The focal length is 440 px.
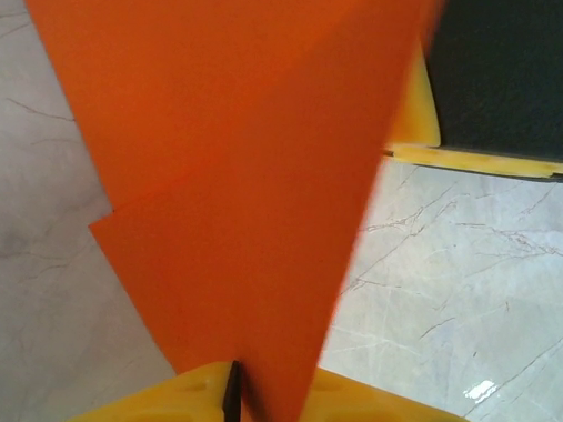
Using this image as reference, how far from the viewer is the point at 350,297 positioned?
13.6 centimetres

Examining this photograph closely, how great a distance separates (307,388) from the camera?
6.7cm

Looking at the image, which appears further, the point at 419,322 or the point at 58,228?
the point at 419,322

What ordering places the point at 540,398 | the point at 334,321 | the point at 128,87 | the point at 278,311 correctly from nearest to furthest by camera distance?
the point at 278,311 → the point at 128,87 → the point at 334,321 → the point at 540,398

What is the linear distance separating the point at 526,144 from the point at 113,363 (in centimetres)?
9.6

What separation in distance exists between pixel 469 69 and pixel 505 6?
0.038ft

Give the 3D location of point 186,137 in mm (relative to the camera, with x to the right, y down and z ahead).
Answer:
(-20, -15, 88)

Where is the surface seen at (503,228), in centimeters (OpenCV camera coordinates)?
(8.9, 0.7, 18.0)

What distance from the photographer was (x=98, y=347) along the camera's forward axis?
96 millimetres

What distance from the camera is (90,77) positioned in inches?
3.59

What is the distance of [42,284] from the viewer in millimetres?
90

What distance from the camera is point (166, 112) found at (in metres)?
0.088

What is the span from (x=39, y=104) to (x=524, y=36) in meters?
0.095

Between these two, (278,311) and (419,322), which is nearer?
(278,311)

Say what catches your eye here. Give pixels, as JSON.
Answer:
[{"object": "paper plane", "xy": [239, 174]}]

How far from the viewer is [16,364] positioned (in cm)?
8.7

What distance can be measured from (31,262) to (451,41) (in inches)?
3.69

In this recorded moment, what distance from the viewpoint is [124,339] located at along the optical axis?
0.325 ft
